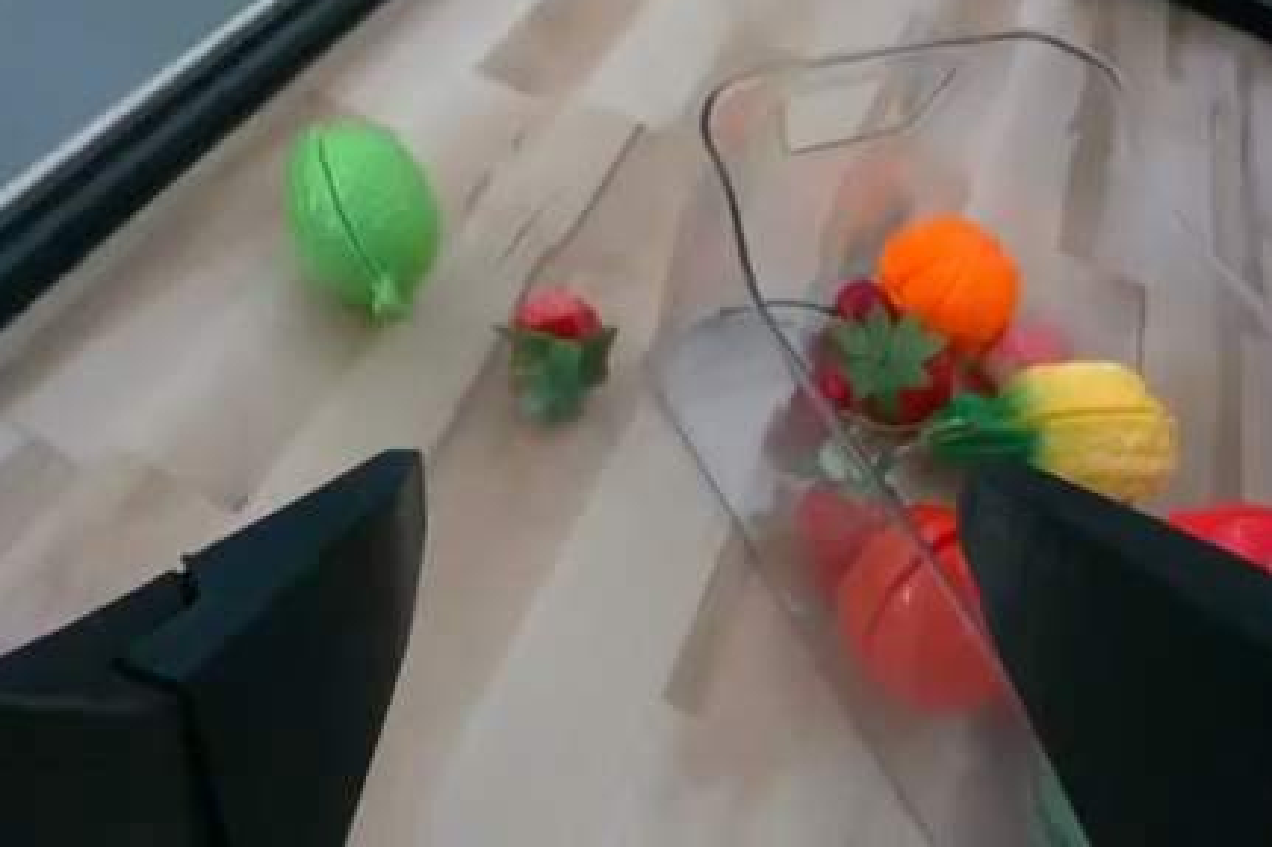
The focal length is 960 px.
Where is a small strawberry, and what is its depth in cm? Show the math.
Location: (559, 334)
Edge pixels: (512, 368), (616, 335)
Apparent span = √((616 - 512)² + (368 - 335)²) = 109 px
Real span ≈ 3.5 cm
Distance from the camera = focal length × real span / apparent span = 960 × 3.5 / 109 = 30.8 cm
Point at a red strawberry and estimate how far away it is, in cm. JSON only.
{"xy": [833, 517], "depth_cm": 28.6}
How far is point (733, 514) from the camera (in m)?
0.309
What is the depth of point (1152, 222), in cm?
45.4
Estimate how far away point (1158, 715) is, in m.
0.075
